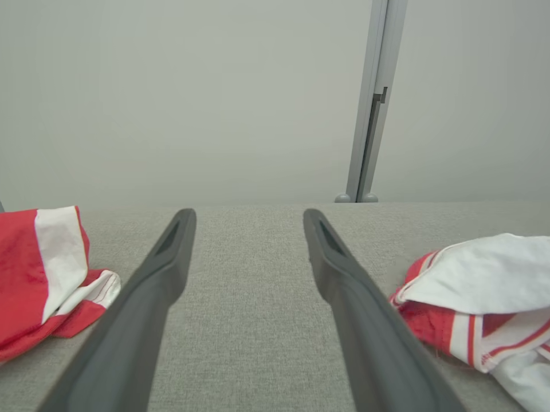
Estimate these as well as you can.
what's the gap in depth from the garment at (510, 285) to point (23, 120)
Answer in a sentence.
That's about 41.2 centimetres.
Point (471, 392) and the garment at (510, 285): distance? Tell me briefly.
7.8 centimetres or so.
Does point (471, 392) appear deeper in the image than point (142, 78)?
No.
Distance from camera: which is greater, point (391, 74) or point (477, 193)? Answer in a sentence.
Point (477, 193) is further away.
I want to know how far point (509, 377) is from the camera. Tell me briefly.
About 18.6 centimetres from the camera.
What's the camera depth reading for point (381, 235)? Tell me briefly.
34.8 centimetres from the camera.
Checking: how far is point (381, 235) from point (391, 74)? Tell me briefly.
43.1 centimetres
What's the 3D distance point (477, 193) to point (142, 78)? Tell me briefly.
Best guess: 86.9 centimetres.
